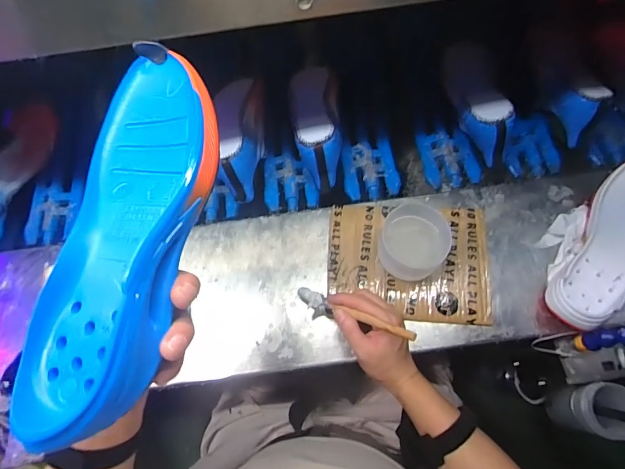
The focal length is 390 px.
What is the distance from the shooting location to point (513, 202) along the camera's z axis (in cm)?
62.8

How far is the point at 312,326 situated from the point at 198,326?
0.556 feet

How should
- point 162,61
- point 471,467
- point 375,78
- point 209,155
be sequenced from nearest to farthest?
point 209,155 → point 162,61 → point 471,467 → point 375,78

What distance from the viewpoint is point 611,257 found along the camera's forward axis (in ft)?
1.743

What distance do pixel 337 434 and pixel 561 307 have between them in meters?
0.346

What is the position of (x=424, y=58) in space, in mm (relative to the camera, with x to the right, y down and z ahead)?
(240, -378, 833)

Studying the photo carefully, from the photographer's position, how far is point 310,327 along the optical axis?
1.862 feet

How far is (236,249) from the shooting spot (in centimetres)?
61.6

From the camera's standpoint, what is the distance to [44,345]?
0.256 metres

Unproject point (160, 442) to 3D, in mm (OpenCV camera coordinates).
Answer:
(-476, 657, 1231)

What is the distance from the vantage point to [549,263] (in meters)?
0.571

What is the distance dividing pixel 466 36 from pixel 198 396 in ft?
4.047

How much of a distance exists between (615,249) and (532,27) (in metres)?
0.467

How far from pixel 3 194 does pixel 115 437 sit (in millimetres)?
586

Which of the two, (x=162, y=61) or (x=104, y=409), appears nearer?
(x=104, y=409)

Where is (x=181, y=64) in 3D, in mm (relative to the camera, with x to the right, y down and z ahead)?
(-98, -127, 293)

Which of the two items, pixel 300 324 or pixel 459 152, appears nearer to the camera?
pixel 300 324

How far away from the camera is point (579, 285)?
1.779 ft

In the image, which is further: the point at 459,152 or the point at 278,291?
the point at 459,152

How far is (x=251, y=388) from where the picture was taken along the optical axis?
68.4cm

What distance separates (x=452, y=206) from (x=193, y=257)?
0.420 metres

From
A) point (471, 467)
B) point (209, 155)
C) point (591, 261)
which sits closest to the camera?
point (209, 155)

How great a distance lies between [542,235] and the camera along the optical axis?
59.6 cm
